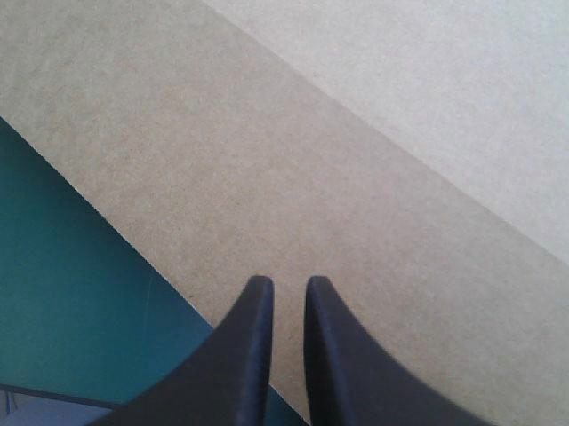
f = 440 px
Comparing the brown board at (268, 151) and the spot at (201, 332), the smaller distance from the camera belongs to the brown board at (268, 151).
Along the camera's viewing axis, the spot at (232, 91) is 17 cm out.
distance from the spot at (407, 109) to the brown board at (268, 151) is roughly 6 cm
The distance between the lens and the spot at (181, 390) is 7 cm.
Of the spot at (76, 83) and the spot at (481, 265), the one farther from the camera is the spot at (76, 83).
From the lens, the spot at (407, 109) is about 17 cm away.
